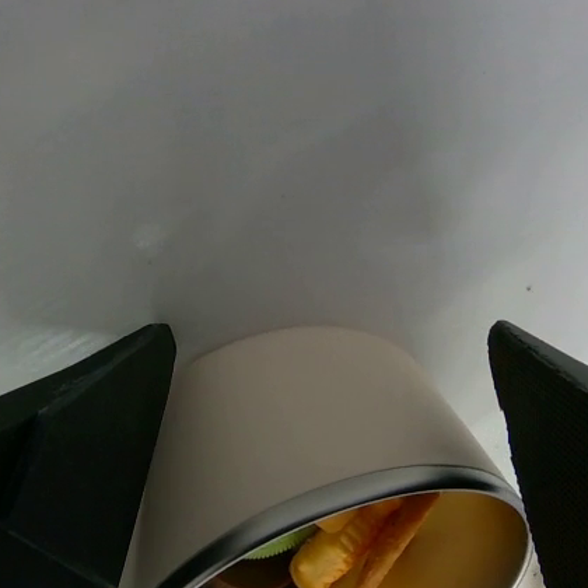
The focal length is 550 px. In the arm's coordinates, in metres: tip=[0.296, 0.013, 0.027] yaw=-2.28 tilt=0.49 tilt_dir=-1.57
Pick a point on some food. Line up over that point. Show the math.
Food: pixel (401, 527)
Going straight down, the gripper lands at: (325, 335)
Gap right in the image ≈ 0.015 m
Gap up in the image ≈ -0.062 m
Image right, in the arm's axes = (cos(yaw), sin(yaw)) = (cos(-2.28), sin(-2.28)) = (-0.651, -0.759)
Image up, in the arm's axes = (-sin(yaw), cos(yaw)) = (0.759, -0.651)
Move = gap right * image right + gap up * image up = 0.015 * (-0.651, -0.759) + (-0.062) * (0.759, -0.651) = (-0.057, 0.029) m
Goal = tip + move = (0.296, 0.013) + (-0.057, 0.029) = (0.239, 0.042) m
Distance to move = sqrt((-0.057)^2 + 0.029^2) = 0.064 m
Lined up before the move (within 0.02 m)? 0.064 >= 0.02, so no
